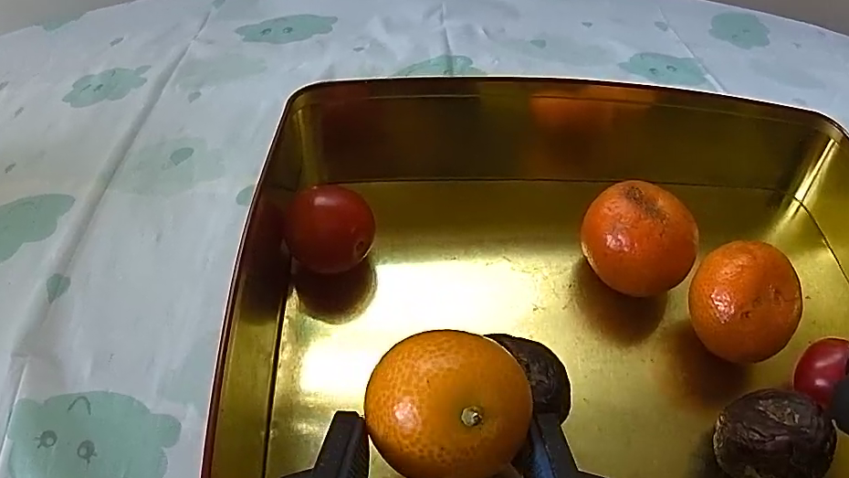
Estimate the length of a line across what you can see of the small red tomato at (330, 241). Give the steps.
Actual size ≈ 3.0 cm
Endpoints: (330, 185), (330, 273)
Size in pixels = 273 - 185 = 88 px
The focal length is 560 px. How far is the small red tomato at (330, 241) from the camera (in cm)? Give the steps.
Depth = focal length × actual size / size in pixels = 560 × 3.0 / 88 = 19.1 cm
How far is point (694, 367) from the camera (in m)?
0.177
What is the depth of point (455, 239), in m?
0.211
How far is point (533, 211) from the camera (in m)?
0.222
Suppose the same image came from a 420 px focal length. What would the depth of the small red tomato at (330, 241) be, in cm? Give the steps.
Depth = focal length × actual size / size in pixels = 420 × 3.0 / 88 = 14.3 cm
